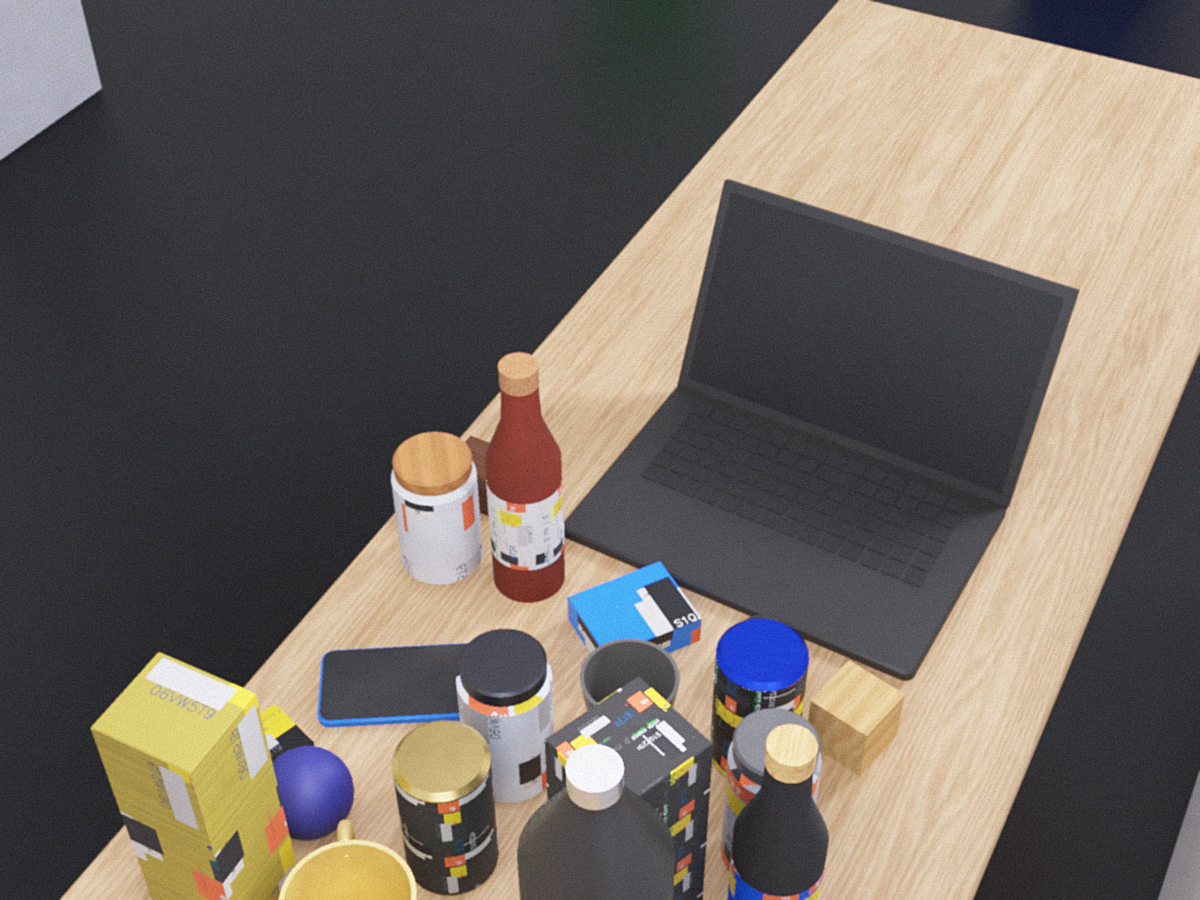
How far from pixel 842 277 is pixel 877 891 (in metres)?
0.54

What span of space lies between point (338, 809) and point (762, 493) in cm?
47.4

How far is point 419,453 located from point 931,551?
1.425ft

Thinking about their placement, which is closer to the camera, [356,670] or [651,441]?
[356,670]

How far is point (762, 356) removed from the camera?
1.49 m

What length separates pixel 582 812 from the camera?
34.14 inches

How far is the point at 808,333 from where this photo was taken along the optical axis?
146.5 centimetres

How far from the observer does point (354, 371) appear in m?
2.73

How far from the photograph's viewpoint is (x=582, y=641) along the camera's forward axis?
1328mm

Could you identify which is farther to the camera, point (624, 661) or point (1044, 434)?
point (1044, 434)

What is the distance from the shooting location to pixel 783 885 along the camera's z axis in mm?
1021

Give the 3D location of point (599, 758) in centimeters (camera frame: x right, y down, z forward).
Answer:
(0.0, 16.2, 86.8)

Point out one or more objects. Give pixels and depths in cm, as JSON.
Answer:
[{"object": "ball", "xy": [313, 791], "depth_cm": 115.4}, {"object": "box", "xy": [196, 785], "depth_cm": 99.5}]

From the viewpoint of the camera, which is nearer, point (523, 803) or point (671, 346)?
point (523, 803)

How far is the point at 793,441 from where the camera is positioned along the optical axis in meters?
1.48

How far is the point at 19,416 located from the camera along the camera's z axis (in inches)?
104.33

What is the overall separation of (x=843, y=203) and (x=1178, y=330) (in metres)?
0.37

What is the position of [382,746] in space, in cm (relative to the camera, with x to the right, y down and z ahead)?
(-16.5, 22.6, 125.6)
